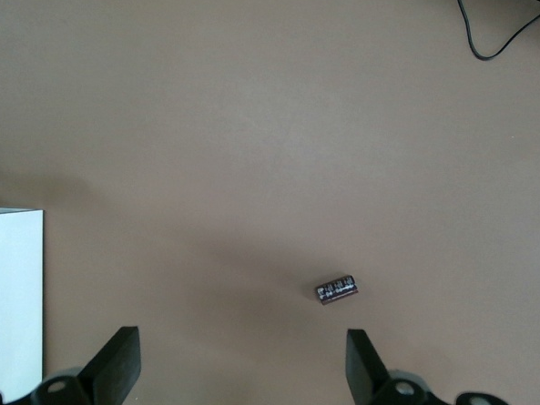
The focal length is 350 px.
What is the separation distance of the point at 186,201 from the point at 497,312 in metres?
0.542

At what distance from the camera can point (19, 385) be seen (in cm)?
54.3

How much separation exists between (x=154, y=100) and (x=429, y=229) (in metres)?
0.489

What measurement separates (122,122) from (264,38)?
0.264m

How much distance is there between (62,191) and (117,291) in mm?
192

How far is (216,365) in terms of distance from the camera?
0.593 meters

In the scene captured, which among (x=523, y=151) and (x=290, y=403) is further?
(x=290, y=403)

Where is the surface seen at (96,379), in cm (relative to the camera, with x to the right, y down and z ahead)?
(-5.6, 5.8, 11.2)

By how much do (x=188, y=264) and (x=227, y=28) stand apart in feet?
1.257

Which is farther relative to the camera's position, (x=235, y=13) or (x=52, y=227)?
(x=52, y=227)

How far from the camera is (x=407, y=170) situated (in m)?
0.559

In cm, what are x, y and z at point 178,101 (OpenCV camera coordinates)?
(-14.7, -16.2, 56.7)

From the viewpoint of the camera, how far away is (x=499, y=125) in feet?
1.800

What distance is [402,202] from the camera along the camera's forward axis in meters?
0.563

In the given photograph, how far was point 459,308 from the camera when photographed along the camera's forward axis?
1.870 feet

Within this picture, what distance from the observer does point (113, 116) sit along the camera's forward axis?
57.3 cm

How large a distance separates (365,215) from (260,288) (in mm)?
209

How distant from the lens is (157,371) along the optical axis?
59.8cm

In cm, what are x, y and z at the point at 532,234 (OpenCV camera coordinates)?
(42.0, 5.1, 55.7)

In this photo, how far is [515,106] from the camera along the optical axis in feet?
1.790
